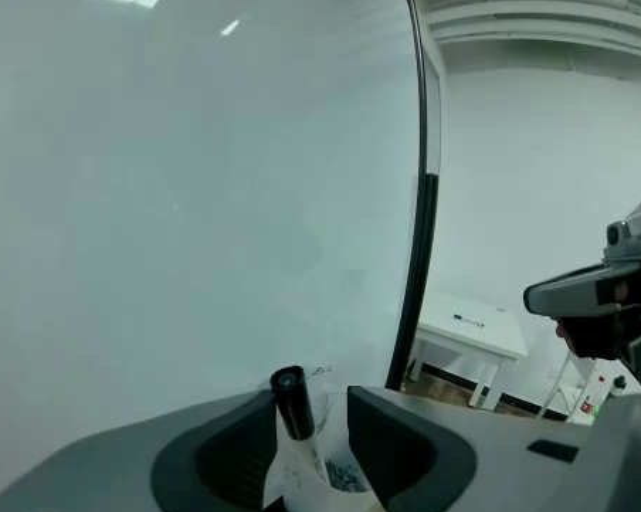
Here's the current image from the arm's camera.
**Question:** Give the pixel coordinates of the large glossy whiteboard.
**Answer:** (135, 197)

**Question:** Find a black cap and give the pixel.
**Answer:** (294, 404)

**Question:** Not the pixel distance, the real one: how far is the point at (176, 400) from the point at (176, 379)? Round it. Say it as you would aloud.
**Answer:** One centimetre

